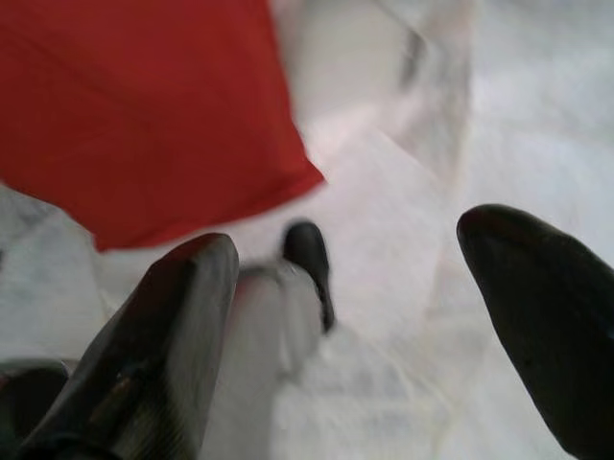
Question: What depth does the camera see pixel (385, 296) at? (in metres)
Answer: Roughly 0.638m from the viewpoint.

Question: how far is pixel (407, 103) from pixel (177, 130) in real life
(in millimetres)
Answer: My estimate is 389mm.

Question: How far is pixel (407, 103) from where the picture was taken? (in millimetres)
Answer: Maybe 624mm.

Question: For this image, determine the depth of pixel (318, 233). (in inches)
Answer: Depth: 25.0in.

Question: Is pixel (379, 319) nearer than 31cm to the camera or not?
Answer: no

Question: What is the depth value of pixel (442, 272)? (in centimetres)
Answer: Estimated at 63.3cm.

